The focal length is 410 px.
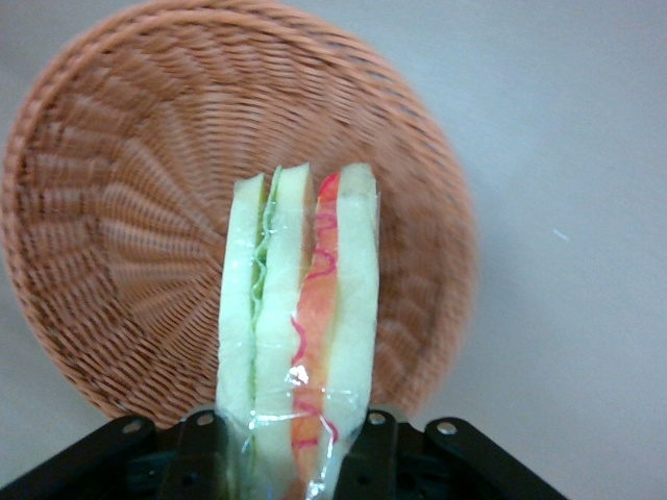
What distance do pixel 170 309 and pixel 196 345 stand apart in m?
0.033

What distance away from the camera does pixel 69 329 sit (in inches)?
11.08

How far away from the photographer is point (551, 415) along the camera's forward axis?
0.976 ft

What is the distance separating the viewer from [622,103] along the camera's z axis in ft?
0.770

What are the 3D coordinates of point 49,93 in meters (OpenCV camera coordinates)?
(-0.160, -0.090, 0.224)

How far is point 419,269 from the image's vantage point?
253mm

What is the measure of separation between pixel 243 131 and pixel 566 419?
1.006 ft

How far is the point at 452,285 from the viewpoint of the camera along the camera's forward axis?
226mm

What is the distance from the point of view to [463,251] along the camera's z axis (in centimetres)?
21.7

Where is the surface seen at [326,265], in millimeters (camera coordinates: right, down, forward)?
(-3, 3, 122)

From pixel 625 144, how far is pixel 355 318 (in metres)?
0.225

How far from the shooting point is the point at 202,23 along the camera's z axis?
8.14 inches

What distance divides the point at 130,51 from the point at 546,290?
0.961ft

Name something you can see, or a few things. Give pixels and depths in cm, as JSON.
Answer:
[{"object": "sandwich", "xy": [297, 324], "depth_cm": 11.6}]

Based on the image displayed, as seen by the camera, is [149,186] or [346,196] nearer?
[346,196]

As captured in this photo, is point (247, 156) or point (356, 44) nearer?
point (356, 44)

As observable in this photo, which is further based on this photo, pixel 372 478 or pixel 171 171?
pixel 171 171

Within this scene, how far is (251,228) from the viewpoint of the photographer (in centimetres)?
12.9
